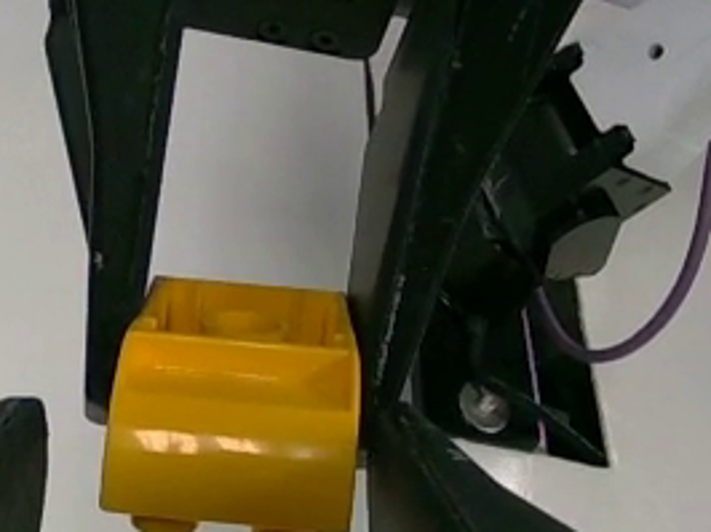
### Is the point at (188, 172) nearer the camera than the point at (284, 306) is?
no

### Tell me how far into the scene the point at (503, 113) sits, measured from the camera. I need it in cm. Answer in a sentence.
The z-distance from the camera to the point at (503, 113) is 14.2 centimeters.

### Along the viewing direction, how far away is the point at (273, 54) in cm? Answer in a sentence.
The range from the camera to the point at (273, 54) is 62.7 centimeters.

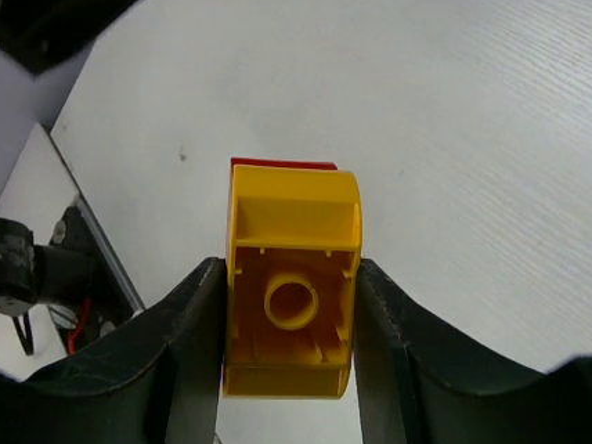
### Is the point at (219, 136) nearer the camera than the point at (50, 343) is?
yes

### Tell me how far into the scene the point at (155, 320) sits, measured from the camera. I need it in cm. Answer in a sentence.
The z-distance from the camera to the point at (155, 320) is 9.9 centimeters.

### Along the viewing direction, how far away is the point at (267, 280) in cm? Answer in a sentence.
The range from the camera to the point at (267, 280) is 13.3 centimeters.

